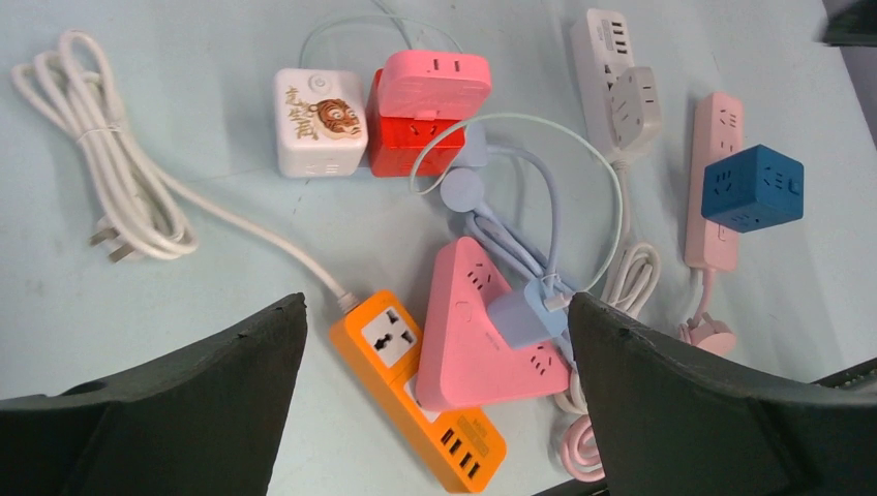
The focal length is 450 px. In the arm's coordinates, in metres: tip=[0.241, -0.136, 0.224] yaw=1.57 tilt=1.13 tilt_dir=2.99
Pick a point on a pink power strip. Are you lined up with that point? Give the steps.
Pink power strip: pixel (476, 372)
Where the gripper would land if lowered straight down: (365, 331)
Error right in the image ≈ 0.077 m
Error up in the image ≈ -0.029 m
Image right, in the arm's axes = (cos(yaw), sin(yaw)) = (cos(1.57), sin(1.57)) = (0.001, 1.000)
Image up, in the arm's axes = (-sin(yaw), cos(yaw)) = (-1.000, 0.001)
Move = error right × image right + error up × image up = 0.077 × (0.001, 1.000) + (-0.029) × (-1.000, 0.001) = (0.029, 0.077) m
New position = tip + move = (0.241, -0.136) + (0.029, 0.077) = (0.270, -0.059) m
Length of the move = √(0.029² + 0.077²) = 0.082 m
Lined up (within 0.02 m)? 0.082 ≥ 0.02, so no
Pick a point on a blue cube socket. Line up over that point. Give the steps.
Blue cube socket: pixel (753, 181)
Where the gripper would land if lowered straight down: (365, 331)
Error right in the image ≈ 0.343 m
Error up in the image ≈ 0.135 m
Image right, in the arm's axes = (cos(yaw), sin(yaw)) = (cos(1.57), sin(1.57)) = (0.001, 1.000)
Image up, in the arm's axes = (-sin(yaw), cos(yaw)) = (-1.000, 0.001)
Move = error right × image right + error up × image up = 0.343 × (0.001, 1.000) + 0.135 × (-1.000, 0.001) = (-0.135, 0.343) m
New position = tip + move = (0.241, -0.136) + (-0.135, 0.343) = (0.106, 0.207) m
Length of the move = √((-0.135)² + 0.343²) = 0.369 m
Lined up already (within 0.02 m)? 0.369 ≥ 0.02, so no
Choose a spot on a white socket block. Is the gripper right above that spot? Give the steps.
White socket block: pixel (318, 95)
Where the gripper would land if lowered straight down: (365, 331)
Error right in the image ≈ -0.043 m
Error up in the image ≈ 0.148 m
Image right, in the arm's axes = (cos(yaw), sin(yaw)) = (cos(1.57), sin(1.57)) = (0.001, 1.000)
Image up, in the arm's axes = (-sin(yaw), cos(yaw)) = (-1.000, 0.001)
Move = error right × image right + error up × image up = -0.043 × (0.001, 1.000) + 0.148 × (-1.000, 0.001) = (-0.148, -0.043) m
New position = tip + move = (0.241, -0.136) + (-0.148, -0.043) = (0.093, -0.179) m
Length of the move = √((-0.148)² + (-0.043)²) = 0.154 m
Lined up (within 0.02 m)? 0.154 ≥ 0.02, so no
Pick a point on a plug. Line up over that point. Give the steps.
Plug: pixel (436, 85)
Where the gripper would land if lowered straight down: (365, 331)
Error right in the image ≈ 0.024 m
Error up in the image ≈ 0.138 m
Image right, in the arm's axes = (cos(yaw), sin(yaw)) = (cos(1.57), sin(1.57)) = (0.001, 1.000)
Image up, in the arm's axes = (-sin(yaw), cos(yaw)) = (-1.000, 0.001)
Move = error right × image right + error up × image up = 0.024 × (0.001, 1.000) + 0.138 × (-1.000, 0.001) = (-0.138, 0.024) m
New position = tip + move = (0.241, -0.136) + (-0.138, 0.024) = (0.103, -0.112) m
Length of the move = √((-0.138)² + 0.024²) = 0.140 m
Lined up already (within 0.02 m)? 0.140 ≥ 0.02, so no
